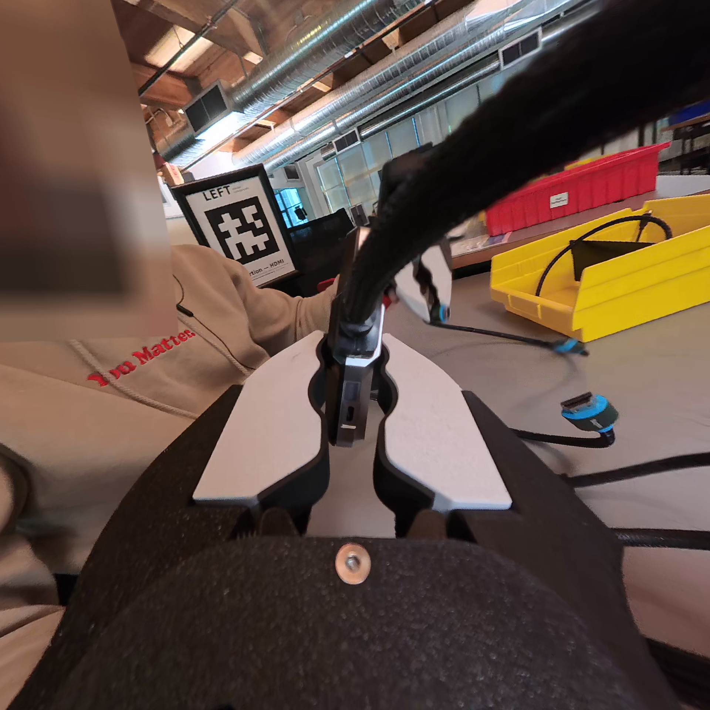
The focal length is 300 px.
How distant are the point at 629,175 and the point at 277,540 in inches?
43.80

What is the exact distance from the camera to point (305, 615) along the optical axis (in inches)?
1.72

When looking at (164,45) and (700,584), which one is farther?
(164,45)

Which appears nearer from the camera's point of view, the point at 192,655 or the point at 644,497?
the point at 192,655

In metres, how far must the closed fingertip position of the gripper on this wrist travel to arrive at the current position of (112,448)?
0.286

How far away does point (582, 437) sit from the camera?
0.250 meters

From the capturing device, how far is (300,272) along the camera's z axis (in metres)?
0.927

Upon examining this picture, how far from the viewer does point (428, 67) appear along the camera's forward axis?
15.824 ft

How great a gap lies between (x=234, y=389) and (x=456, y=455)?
0.218 ft

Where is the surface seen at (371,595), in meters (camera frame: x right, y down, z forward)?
(0.003, 0.037, 0.046)

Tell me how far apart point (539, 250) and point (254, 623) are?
2.072ft

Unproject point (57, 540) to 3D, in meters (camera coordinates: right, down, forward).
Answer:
(-0.290, 0.181, 0.290)

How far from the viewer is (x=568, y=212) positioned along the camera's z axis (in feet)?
2.727

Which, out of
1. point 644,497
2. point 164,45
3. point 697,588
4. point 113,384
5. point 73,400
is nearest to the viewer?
point 697,588

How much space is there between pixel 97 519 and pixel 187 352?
0.623 ft

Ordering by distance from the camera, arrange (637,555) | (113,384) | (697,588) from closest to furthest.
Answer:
(697,588) < (637,555) < (113,384)

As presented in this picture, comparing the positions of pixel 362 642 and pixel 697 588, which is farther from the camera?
pixel 697 588

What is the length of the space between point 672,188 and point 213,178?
1.122 meters

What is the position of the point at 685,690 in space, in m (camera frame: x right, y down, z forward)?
(0.146, 0.148, 0.131)

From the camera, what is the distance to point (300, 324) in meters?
0.512

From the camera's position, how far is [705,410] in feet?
0.819

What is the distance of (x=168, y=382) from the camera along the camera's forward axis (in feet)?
1.158

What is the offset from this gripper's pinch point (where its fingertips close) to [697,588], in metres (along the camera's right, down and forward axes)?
(0.185, 0.134, 0.016)

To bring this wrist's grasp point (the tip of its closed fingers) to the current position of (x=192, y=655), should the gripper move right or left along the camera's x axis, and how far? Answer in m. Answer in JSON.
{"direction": "left", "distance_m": 0.021}

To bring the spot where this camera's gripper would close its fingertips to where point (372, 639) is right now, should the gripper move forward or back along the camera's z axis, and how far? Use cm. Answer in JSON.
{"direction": "back", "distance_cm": 10.3}

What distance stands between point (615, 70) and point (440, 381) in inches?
2.99

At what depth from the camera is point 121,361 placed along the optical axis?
1.050 feet
